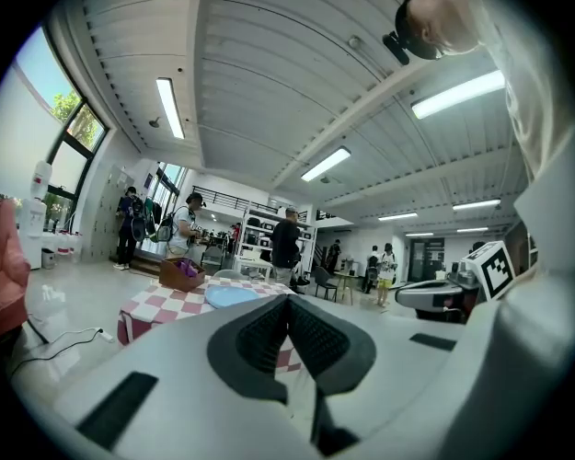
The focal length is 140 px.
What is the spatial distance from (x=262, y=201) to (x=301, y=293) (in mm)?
4973

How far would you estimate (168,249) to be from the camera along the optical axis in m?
1.444

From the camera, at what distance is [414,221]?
449.0 cm

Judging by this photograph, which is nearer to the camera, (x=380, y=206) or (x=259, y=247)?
(x=259, y=247)

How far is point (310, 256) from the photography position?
13.768ft

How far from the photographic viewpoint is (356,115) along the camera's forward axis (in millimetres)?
1324

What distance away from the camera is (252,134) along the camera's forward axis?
2.163 m

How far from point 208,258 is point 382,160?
172.07 inches

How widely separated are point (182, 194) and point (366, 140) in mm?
8099

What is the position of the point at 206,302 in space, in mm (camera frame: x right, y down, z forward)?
(-340, 306, 499)

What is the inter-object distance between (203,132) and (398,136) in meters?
3.351

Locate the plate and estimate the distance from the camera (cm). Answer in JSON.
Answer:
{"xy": [232, 293], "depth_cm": 65.0}

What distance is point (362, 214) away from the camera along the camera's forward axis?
520.8 cm

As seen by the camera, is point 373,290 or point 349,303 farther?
point 373,290

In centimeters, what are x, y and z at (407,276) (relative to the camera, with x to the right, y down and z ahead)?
(593.3, 233.4, 547.7)

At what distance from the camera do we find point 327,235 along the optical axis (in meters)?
6.184

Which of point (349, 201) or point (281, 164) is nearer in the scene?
point (281, 164)

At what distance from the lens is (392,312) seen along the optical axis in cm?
250.6
